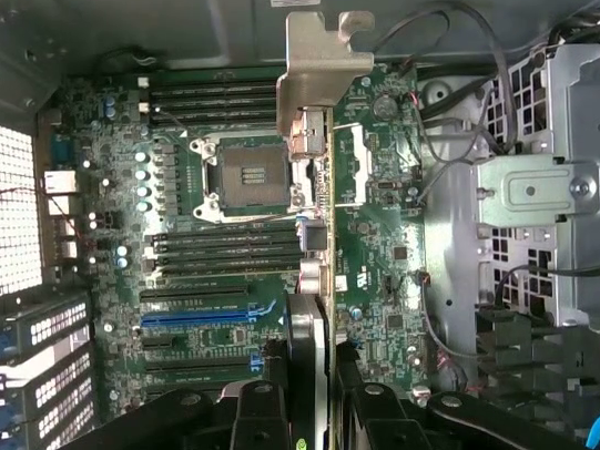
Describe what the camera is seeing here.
A black gripper is holding an expansion card with a metal bracket upright over a green motherboard inside an open computer case.
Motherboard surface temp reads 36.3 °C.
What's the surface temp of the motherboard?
It's 36.3 °C.
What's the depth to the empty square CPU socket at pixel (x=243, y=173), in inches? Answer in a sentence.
The distance from the camera to the empty square CPU socket at pixel (x=243, y=173) comes out to 14.3 inches.
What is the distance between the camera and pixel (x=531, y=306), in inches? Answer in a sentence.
The range from the camera to pixel (x=531, y=306) is 13.4 inches.
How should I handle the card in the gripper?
Hold it by its edges or bracket and avoid touching the components or contacts.
